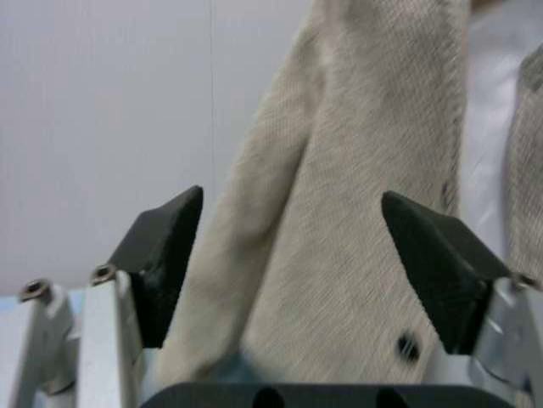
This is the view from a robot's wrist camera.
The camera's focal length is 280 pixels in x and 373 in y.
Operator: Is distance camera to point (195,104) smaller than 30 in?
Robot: Yes.
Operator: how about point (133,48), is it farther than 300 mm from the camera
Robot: Yes.
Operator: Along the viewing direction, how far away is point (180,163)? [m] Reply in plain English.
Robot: From the lens, point (180,163) is about 0.554 m away.
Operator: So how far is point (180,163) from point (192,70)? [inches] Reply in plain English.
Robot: The vector from point (180,163) to point (192,70) has a length of 5.4 in.
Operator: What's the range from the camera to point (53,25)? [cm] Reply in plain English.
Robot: The estimated depth of point (53,25) from the camera is 46.9 cm.
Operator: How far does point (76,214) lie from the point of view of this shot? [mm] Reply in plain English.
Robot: Point (76,214) appears at a camera distance of 533 mm.
